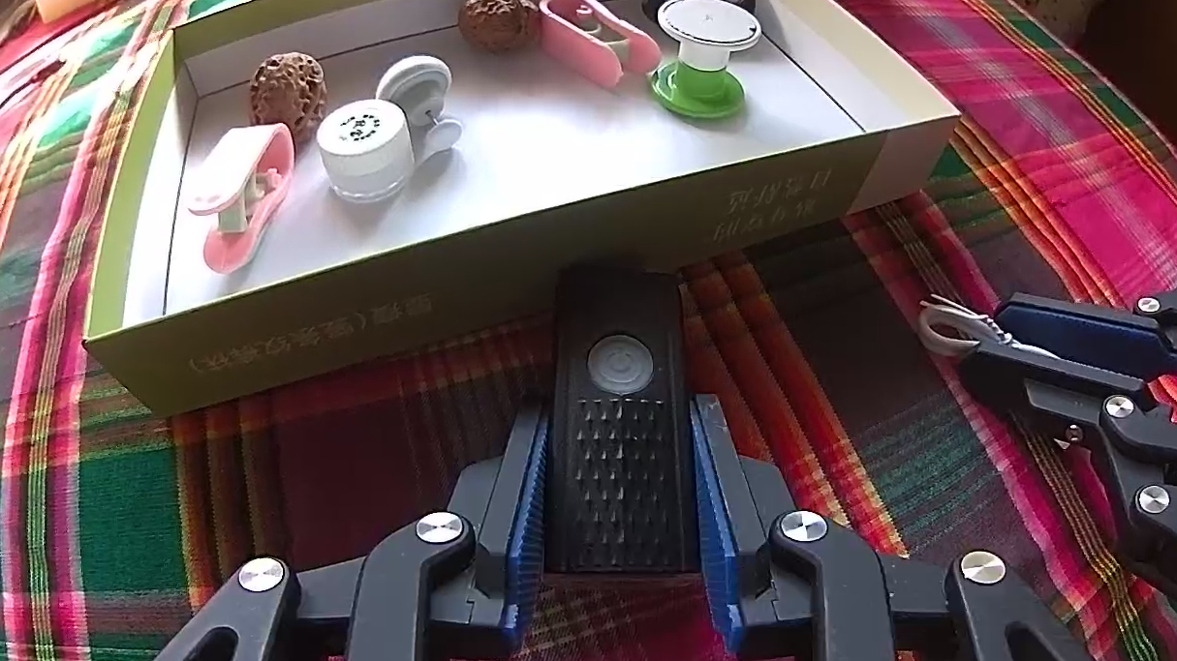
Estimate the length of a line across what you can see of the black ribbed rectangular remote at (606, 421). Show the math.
Actual size ≈ 2.7 cm
Opposite edges: (550, 421), (690, 421)
Size in pixels = 690 - 550 = 140 px
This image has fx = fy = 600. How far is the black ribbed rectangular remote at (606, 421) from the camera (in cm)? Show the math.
Depth = focal length * actual size / size in pixels = 600 * 2.7 / 140 = 11.6 cm
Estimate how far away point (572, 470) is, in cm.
10.8
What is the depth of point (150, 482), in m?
0.106
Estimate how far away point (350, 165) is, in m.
0.151
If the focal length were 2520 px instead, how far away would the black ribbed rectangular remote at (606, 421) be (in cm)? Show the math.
Depth = focal length * actual size / size in pixels = 2520 * 2.7 / 140 = 48.6 cm
